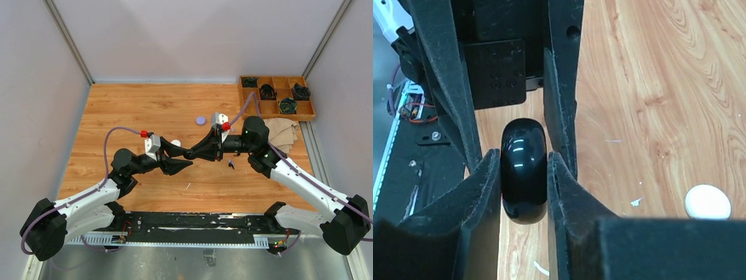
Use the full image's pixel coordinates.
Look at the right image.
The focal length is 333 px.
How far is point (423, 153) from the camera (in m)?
0.488
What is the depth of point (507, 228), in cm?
41.1
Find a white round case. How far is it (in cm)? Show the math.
Pixel: (708, 202)
Endpoints: (685, 202), (729, 202)
Apparent size = 729 − 685 = 44 px
Actual size ≈ 4.8 cm
Depth = focal length × actual size ÷ apparent size = 333 × 4.8 ÷ 44 = 36.3 cm
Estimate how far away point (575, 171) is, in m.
0.174
